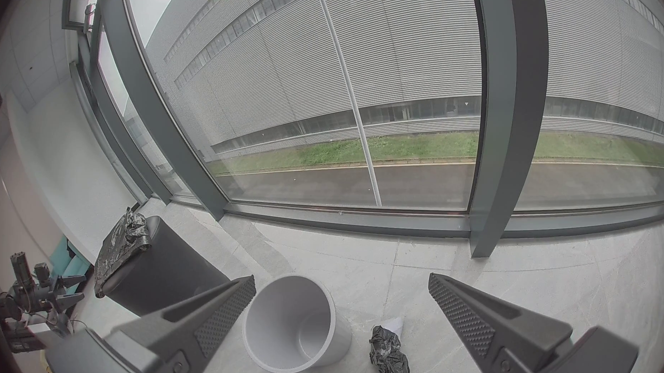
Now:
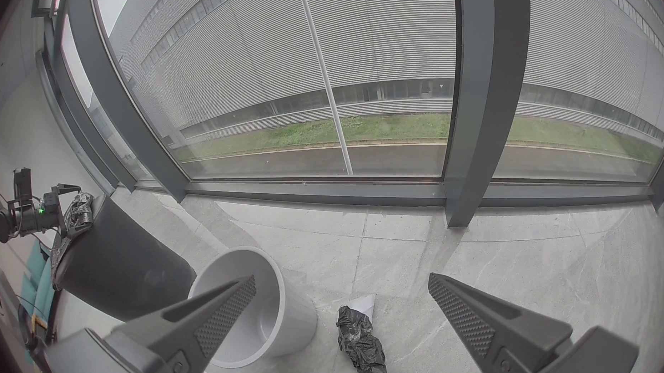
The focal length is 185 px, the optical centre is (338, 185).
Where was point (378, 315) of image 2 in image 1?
[406, 335]
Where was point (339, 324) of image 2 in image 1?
[372, 341]
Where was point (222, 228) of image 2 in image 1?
[261, 249]
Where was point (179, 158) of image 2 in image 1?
[219, 181]
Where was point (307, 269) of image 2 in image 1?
[343, 292]
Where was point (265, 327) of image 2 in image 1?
[303, 341]
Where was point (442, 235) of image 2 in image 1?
[465, 264]
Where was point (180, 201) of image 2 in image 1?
[219, 219]
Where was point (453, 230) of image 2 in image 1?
[476, 261]
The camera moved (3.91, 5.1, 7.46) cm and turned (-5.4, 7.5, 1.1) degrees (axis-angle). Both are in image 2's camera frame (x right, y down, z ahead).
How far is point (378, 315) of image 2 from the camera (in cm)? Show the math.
Match in image 1: (406, 335)
Lens distortion: too large to triangulate
Estimated depth: about 40.0 cm
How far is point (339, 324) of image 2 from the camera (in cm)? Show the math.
Match in image 1: (372, 341)
Lens distortion: too large to triangulate
Estimated depth: about 34.6 cm
